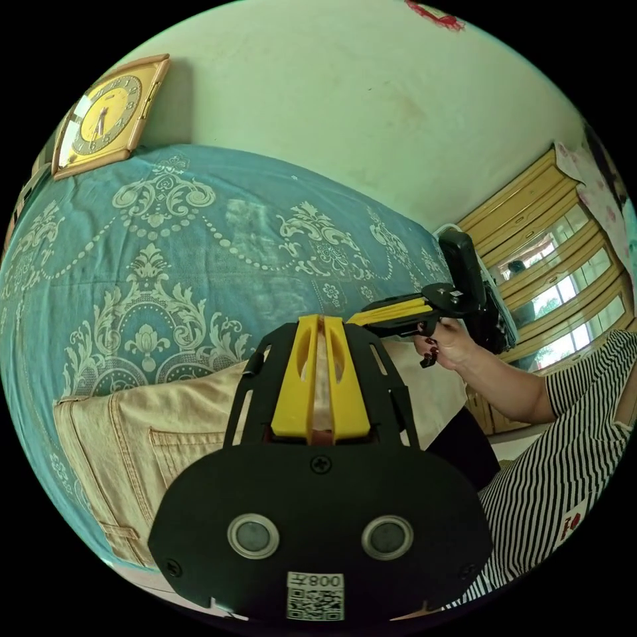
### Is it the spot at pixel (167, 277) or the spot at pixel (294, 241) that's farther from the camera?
The spot at pixel (294, 241) is more distant.

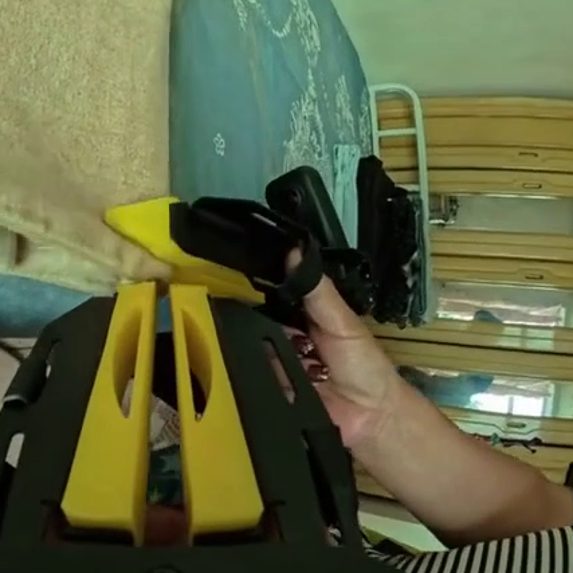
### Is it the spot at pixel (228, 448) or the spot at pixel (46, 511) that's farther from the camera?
The spot at pixel (228, 448) is more distant.

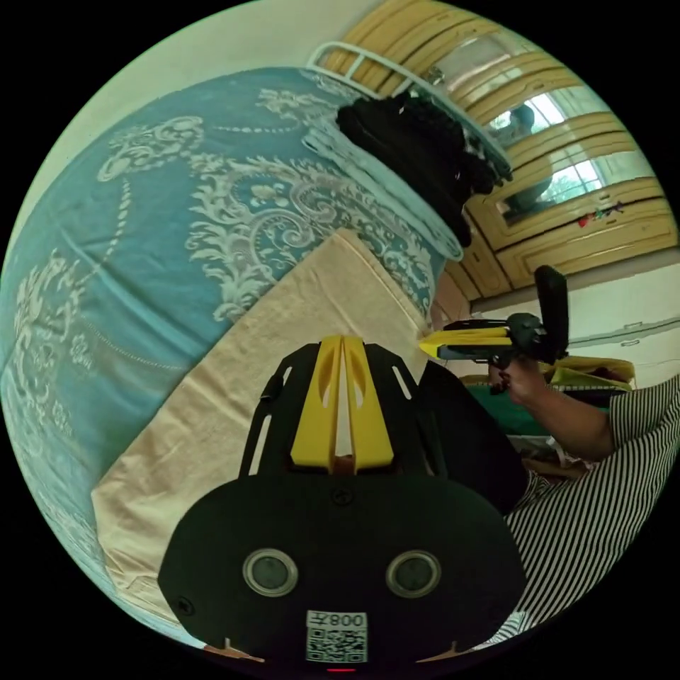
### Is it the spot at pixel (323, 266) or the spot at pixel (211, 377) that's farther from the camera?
The spot at pixel (323, 266) is more distant.

